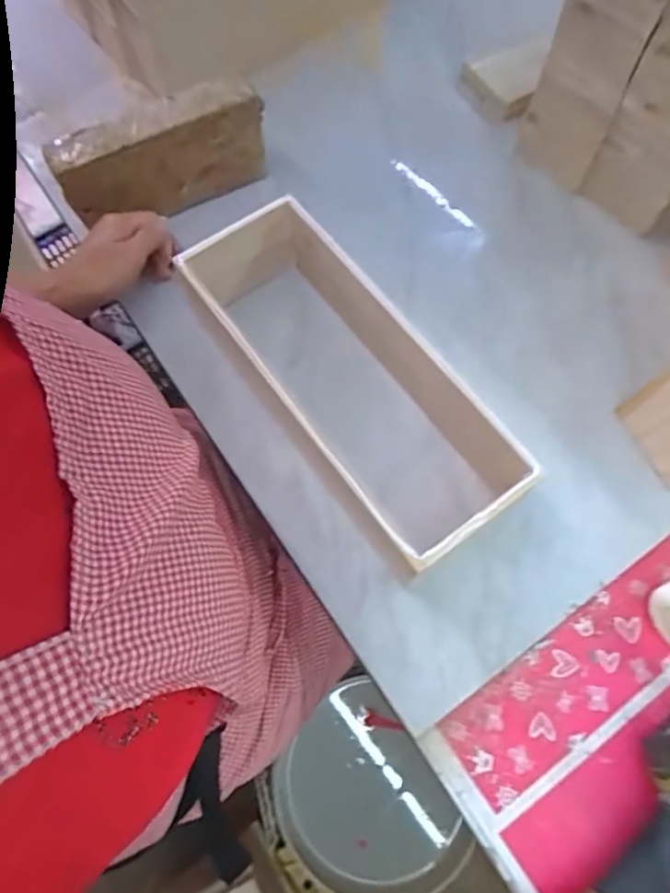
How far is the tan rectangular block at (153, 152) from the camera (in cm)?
58.2
